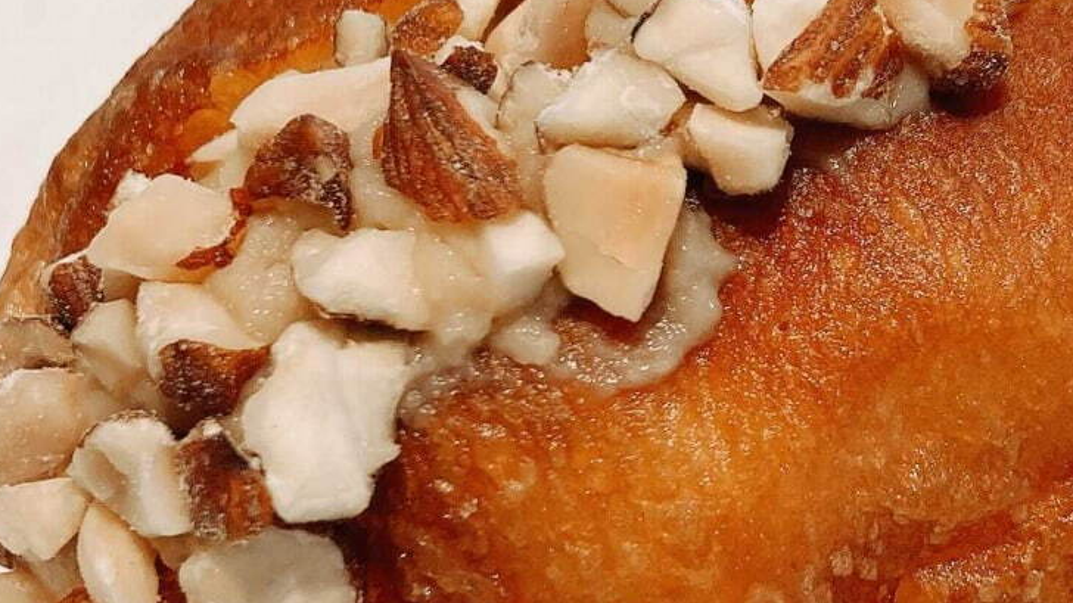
Query: Taking 10 centimeters as the threshold, is the filled doughnut beyond it from the camera?
Result: Yes.
Query: Taking 8 centimeters as the threshold, is the chopped almond topping at column 463, row 174 beyond it from the camera?
Result: Yes.
Query: Taking 9 centimeters as the threshold, is point column 768, row 300 beyond it from the camera?
Result: Yes.
Query: Taking 10 centimeters as the threshold, is the almond piece at column 324, row 420 beyond it from the camera?
Result: Yes.
